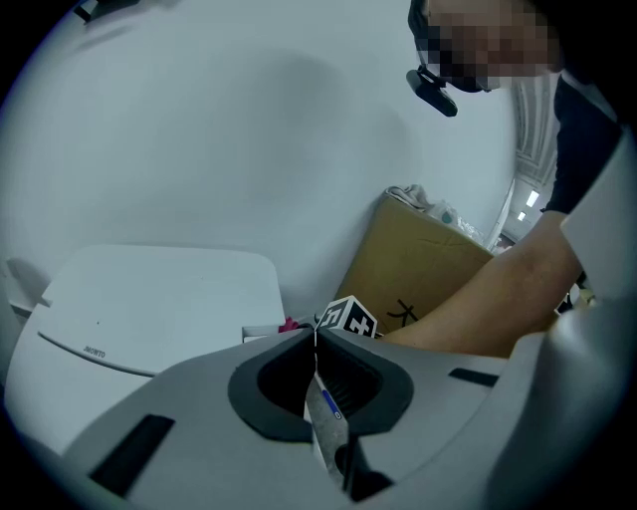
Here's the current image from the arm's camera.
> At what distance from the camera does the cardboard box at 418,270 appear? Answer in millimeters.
305
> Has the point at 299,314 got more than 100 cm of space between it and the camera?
no
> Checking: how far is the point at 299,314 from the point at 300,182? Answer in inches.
19.5
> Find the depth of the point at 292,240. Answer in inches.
15.5
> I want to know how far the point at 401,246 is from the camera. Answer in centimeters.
34.8
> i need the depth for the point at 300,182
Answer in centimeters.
31.5
